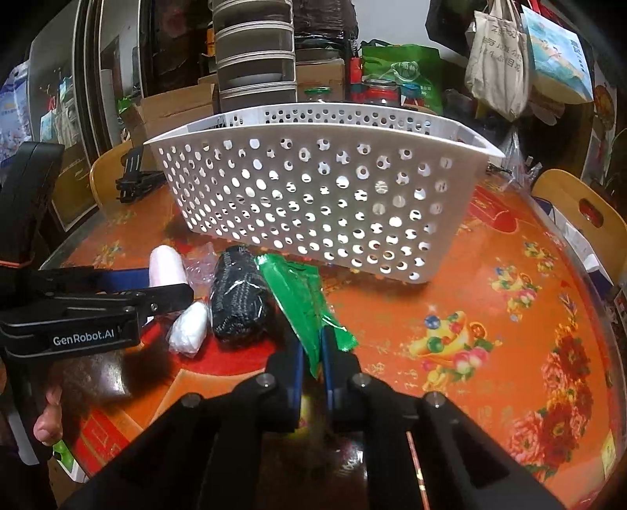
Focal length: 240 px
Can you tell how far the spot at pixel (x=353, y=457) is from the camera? 0.103 m.
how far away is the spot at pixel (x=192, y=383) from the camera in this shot 0.138 m.
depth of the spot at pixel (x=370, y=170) 0.125 m.
